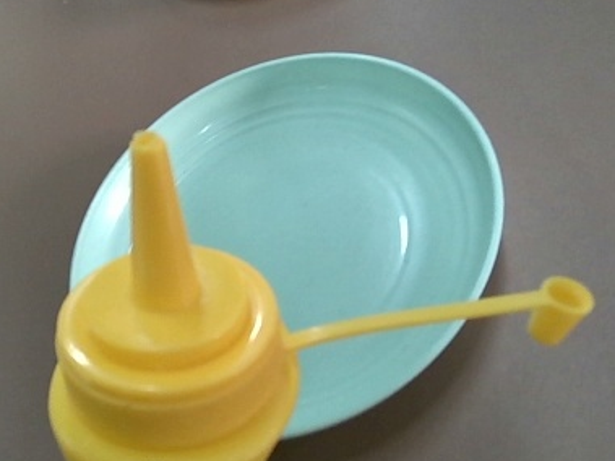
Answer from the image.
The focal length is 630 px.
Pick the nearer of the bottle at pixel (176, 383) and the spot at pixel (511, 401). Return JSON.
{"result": "bottle at pixel (176, 383)"}
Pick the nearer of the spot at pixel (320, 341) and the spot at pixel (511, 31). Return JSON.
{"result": "spot at pixel (320, 341)"}
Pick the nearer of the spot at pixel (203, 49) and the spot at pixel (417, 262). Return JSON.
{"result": "spot at pixel (417, 262)"}
